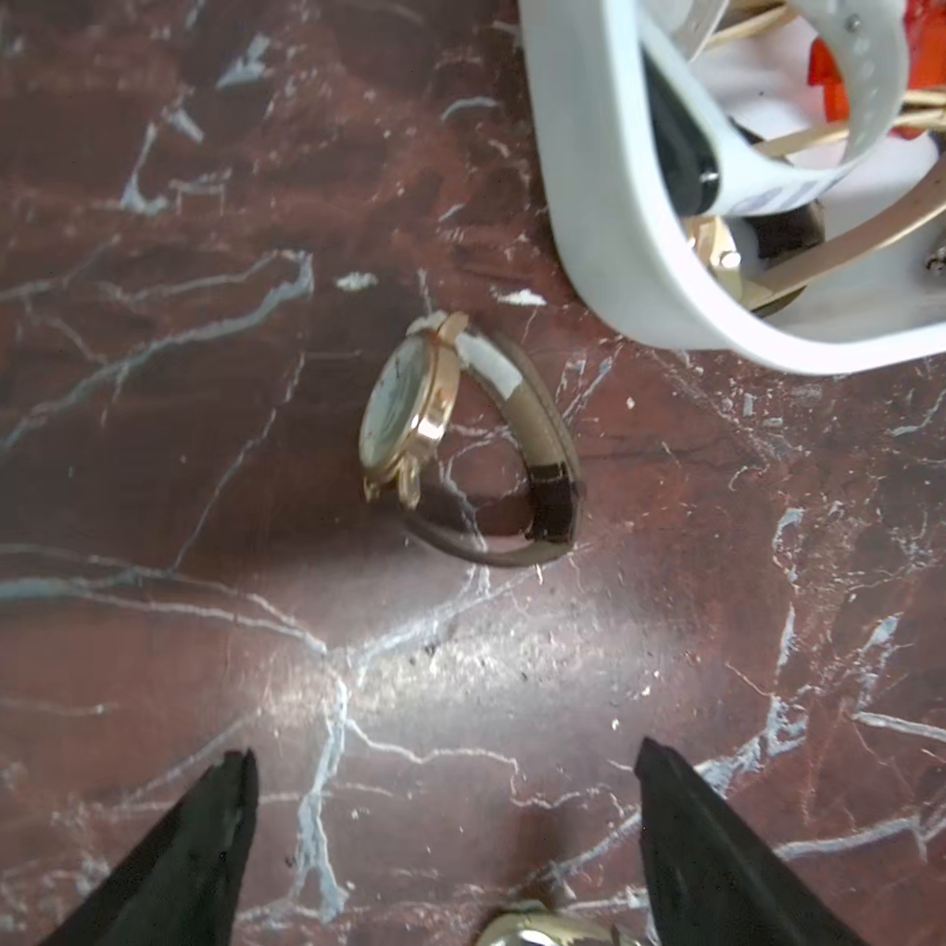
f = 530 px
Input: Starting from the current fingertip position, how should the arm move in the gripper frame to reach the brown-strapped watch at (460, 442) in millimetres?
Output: Travel 5 mm right, 22 mm up and 85 mm forward.
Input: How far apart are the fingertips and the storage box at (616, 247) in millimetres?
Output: Distance is 104 mm.
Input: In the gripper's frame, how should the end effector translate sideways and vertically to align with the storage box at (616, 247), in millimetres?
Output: To center the storage box at (616, 247) on the tool axis, the gripper moves 37 mm right and 77 mm up.
